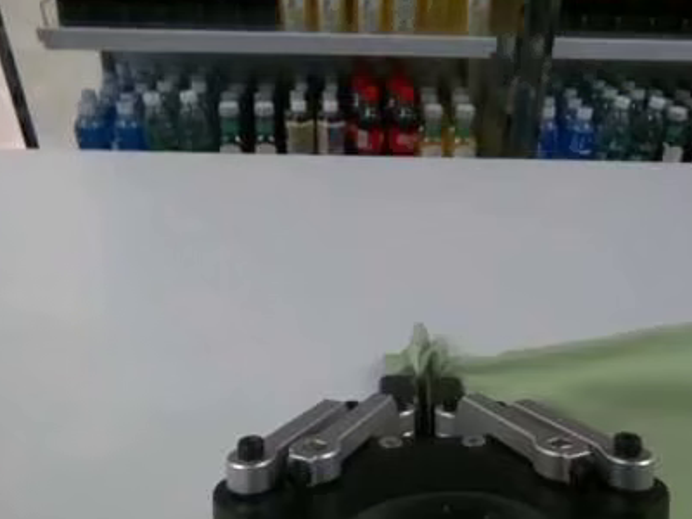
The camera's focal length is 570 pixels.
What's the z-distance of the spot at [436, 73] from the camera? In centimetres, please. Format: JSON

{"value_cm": 134.2}

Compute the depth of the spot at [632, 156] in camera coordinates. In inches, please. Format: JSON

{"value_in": 49.3}

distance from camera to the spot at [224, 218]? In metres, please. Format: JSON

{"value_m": 0.342}

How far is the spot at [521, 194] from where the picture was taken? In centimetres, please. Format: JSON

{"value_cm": 37.7}

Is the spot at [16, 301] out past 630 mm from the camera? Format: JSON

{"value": false}

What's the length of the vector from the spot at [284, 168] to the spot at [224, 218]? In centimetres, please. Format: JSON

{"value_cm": 7.7}

